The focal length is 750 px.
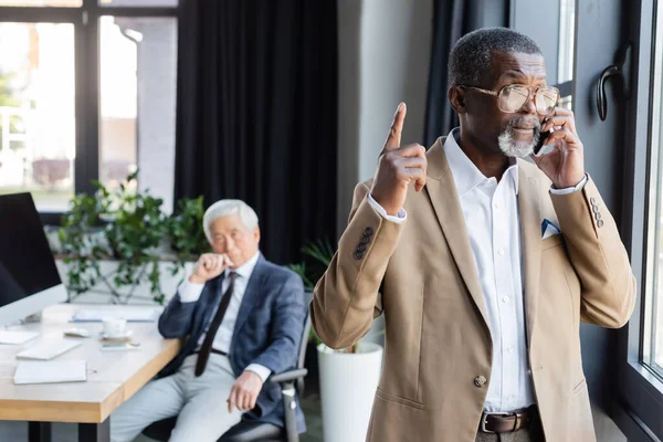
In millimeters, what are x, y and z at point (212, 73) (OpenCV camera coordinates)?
(-762, -947, 4789)

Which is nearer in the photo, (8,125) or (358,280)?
(358,280)

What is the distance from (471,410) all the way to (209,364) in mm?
1720

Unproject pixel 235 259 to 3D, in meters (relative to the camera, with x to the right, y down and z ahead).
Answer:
(-0.38, 0.15, 2.94)

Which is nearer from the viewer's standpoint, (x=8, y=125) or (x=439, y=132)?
(x=439, y=132)

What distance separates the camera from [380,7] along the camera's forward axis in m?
3.84

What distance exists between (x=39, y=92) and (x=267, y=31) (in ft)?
5.54

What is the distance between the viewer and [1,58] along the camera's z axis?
5148 millimetres

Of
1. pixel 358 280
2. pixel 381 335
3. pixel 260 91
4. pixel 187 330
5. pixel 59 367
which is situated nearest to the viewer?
pixel 358 280

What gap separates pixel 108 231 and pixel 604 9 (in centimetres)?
337

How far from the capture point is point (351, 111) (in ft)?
13.7

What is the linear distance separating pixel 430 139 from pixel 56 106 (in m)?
3.05

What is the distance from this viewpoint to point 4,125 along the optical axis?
5160 millimetres

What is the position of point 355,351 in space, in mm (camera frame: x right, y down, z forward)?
(115, 634, 3613)

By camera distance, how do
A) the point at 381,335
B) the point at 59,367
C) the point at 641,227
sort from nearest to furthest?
the point at 641,227, the point at 59,367, the point at 381,335

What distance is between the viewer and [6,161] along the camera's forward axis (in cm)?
519

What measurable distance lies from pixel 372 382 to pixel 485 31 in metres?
2.40

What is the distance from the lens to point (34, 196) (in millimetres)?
5164

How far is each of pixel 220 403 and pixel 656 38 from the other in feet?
5.89

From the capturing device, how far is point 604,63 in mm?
1902

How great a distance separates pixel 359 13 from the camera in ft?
12.8

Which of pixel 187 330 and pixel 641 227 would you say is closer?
pixel 641 227

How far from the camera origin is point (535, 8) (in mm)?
2799
